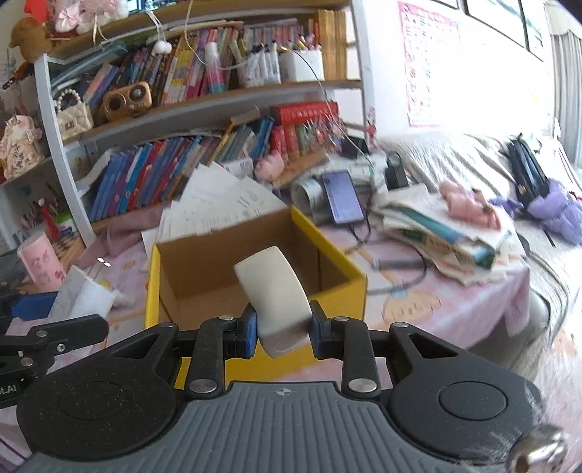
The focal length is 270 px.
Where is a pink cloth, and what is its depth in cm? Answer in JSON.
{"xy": [124, 230], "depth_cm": 66.0}
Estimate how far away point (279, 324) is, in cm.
11.9
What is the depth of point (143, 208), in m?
0.785
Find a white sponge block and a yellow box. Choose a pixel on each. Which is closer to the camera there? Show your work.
White sponge block: pixel (267, 278), depth ≈ 13.1 cm
Yellow box: pixel (192, 286), depth ≈ 45.6 cm
Compare the depths: 13.1 < 45.6
Closer: white sponge block
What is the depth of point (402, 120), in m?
1.154
